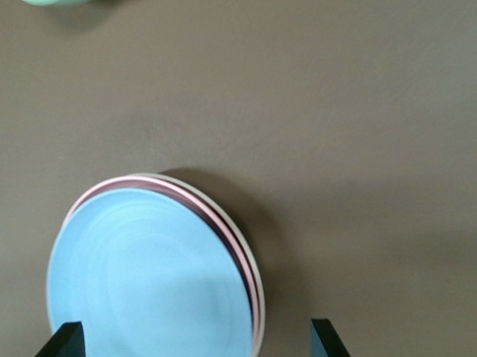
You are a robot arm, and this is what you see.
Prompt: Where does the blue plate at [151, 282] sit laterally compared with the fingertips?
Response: Left 0.045 m

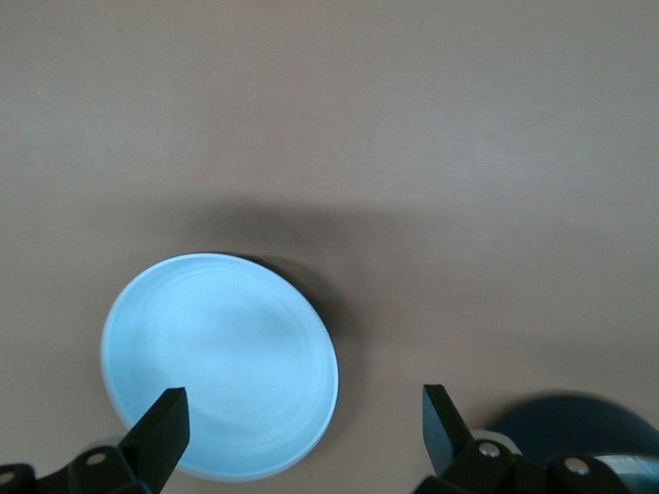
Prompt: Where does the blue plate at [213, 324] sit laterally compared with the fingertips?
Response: Left 0.089 m

